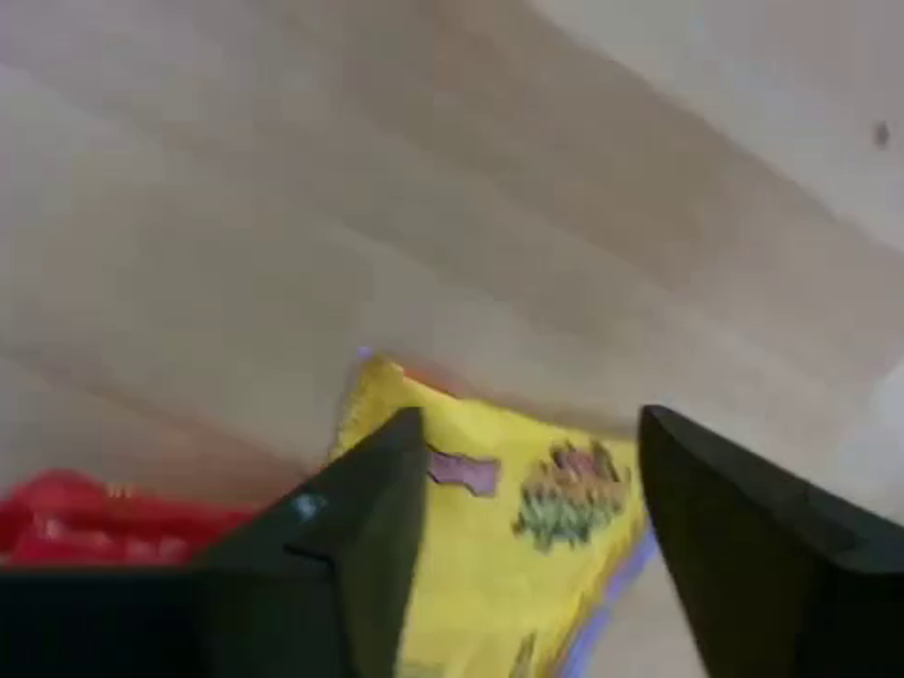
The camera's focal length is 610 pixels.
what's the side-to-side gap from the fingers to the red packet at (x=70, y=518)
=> 3.2 in to the left
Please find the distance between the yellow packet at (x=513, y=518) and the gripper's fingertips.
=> 0.9 in
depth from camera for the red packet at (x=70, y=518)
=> 4.0 in
